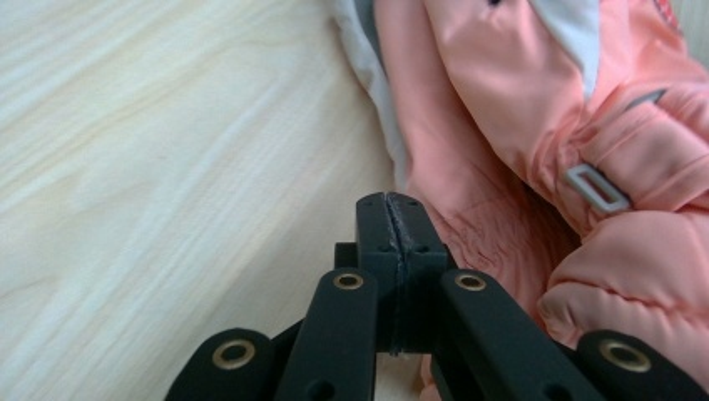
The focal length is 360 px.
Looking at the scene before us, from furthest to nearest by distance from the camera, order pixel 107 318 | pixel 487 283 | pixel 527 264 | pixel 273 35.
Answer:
pixel 273 35 → pixel 527 264 → pixel 107 318 → pixel 487 283

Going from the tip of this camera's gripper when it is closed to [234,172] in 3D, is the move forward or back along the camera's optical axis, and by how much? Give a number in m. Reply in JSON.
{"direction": "forward", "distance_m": 0.030}

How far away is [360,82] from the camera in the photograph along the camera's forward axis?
0.17 meters

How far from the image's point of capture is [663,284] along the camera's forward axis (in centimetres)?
9.4

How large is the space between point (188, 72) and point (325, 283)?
12.8 cm

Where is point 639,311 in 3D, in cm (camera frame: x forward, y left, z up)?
(8.0, -6.4, -2.5)

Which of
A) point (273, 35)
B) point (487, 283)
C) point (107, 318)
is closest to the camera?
point (487, 283)

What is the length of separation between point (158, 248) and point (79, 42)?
9.7 centimetres

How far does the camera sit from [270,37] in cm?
17.3

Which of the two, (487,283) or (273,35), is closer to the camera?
(487,283)

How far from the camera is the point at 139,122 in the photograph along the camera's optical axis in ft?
0.46

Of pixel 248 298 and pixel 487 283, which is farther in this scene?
pixel 248 298

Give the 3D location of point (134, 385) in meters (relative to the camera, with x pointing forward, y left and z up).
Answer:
(0.108, 0.066, -0.056)

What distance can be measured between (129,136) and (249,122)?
45 mm

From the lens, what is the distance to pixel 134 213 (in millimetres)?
127

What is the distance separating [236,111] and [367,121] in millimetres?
58

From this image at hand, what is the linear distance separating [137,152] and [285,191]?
5.7 centimetres

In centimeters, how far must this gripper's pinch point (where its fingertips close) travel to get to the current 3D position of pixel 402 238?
2.8

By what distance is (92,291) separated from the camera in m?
0.12

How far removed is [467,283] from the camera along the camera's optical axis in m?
0.07

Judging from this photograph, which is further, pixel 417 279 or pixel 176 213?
pixel 176 213

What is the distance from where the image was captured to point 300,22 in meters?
0.18

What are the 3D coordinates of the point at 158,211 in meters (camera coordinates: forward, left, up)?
(0.129, 0.070, -0.004)

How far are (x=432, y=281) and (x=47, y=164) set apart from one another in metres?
0.14

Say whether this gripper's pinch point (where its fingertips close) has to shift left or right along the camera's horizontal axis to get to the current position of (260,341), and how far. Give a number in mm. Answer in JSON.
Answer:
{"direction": "left", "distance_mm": 26}

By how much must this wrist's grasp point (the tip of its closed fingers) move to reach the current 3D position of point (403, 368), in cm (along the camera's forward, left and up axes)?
(0.7, -0.6, -4.9)

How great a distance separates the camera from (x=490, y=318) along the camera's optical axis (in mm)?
61
